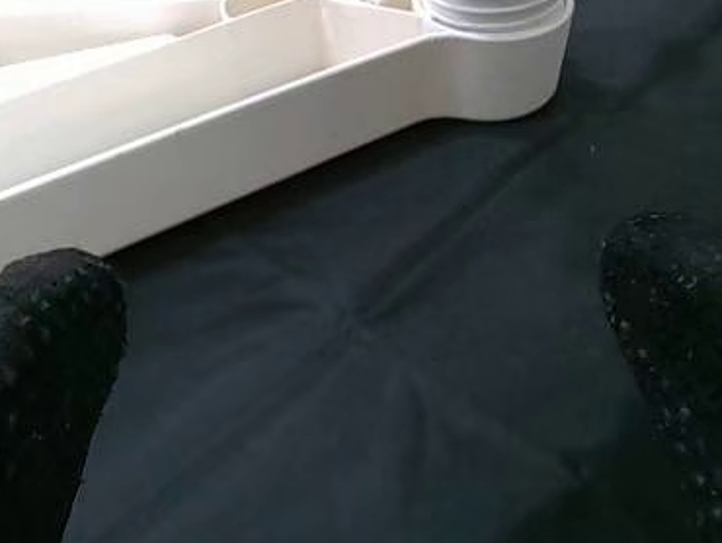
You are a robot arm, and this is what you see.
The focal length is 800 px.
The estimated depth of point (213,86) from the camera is 27.2 centimeters.
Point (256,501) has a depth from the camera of 18.2 centimeters.
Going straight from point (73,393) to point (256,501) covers 10.6 centimeters.
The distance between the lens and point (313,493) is 18.2 centimeters.
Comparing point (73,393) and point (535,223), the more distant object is point (535,223).
